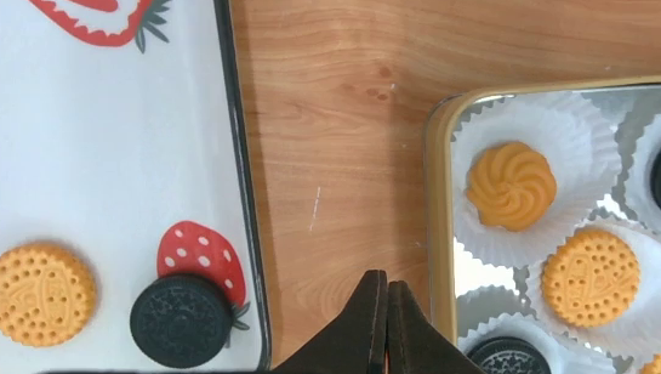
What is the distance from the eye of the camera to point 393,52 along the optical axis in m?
0.247

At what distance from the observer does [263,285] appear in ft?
0.821

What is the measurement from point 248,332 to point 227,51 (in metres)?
0.132

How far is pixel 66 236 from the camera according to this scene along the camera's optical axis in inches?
10.24

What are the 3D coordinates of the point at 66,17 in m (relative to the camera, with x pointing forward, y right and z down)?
(0.249, -0.115, -0.074)

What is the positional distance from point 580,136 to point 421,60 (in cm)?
8.6

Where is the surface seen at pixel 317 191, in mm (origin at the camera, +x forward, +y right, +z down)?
(256, -6, 2)

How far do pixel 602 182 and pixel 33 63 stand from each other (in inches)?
10.68

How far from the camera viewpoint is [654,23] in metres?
0.241

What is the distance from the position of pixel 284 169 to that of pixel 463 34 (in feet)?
0.347

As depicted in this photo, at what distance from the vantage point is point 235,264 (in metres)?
0.257

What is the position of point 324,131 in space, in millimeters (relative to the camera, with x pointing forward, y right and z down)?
(253, -2, -26)

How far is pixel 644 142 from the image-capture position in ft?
0.800

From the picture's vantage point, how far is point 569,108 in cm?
24.3

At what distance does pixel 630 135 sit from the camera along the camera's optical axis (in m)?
0.244

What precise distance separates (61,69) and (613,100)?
0.257m

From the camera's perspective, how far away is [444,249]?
21.6 centimetres

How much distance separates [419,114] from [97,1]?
0.497 ft
